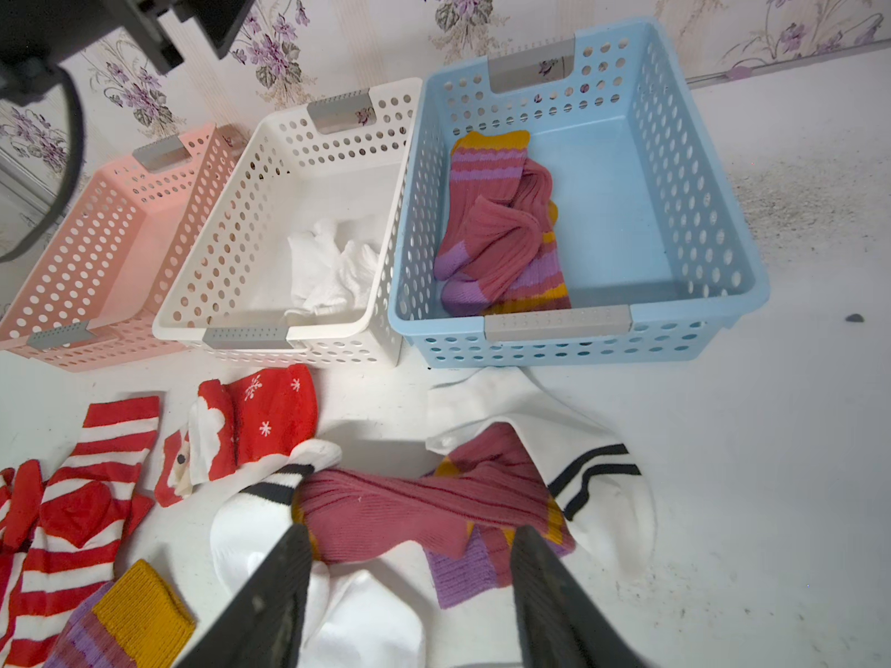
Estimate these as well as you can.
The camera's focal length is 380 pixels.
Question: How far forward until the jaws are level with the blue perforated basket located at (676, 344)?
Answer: Around 151 millimetres.

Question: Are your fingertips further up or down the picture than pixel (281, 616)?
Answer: Up.

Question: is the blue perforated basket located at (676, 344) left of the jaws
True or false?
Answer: False.

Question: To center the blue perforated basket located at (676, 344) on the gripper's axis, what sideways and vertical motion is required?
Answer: Right 173 millimetres, down 27 millimetres.

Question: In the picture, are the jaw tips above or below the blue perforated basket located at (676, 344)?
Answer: Below.

